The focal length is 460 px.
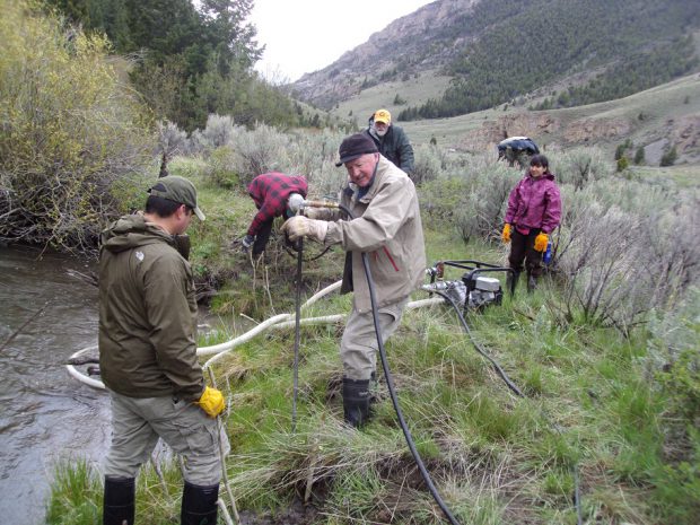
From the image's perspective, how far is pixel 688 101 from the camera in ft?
138

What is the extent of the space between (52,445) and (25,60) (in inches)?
278

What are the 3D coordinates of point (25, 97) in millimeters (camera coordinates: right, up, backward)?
(-5430, 2757, -7719)

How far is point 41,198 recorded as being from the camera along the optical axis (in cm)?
774

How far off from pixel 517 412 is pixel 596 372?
0.93 m

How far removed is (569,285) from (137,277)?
456cm

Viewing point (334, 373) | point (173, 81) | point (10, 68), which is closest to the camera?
point (334, 373)

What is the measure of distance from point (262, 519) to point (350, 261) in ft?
5.63

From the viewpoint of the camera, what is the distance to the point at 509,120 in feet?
145

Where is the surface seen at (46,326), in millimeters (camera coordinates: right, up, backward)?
(-3611, -766, -5496)

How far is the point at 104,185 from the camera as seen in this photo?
28.1 feet

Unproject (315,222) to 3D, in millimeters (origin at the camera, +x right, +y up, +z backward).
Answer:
(-211, 242, -2826)

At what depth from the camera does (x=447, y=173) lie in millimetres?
11930

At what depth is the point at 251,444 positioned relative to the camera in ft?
11.4

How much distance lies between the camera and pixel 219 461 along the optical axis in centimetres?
267

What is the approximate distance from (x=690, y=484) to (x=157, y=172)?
1024 cm

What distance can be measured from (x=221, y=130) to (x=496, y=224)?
11080 millimetres

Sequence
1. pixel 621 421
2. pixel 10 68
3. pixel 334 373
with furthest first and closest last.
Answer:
pixel 10 68 → pixel 334 373 → pixel 621 421

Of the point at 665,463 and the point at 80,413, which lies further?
the point at 80,413

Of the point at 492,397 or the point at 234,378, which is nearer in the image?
the point at 492,397

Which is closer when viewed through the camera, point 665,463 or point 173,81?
point 665,463

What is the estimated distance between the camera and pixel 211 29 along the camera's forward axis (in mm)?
30438

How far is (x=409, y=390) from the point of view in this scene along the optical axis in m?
3.48
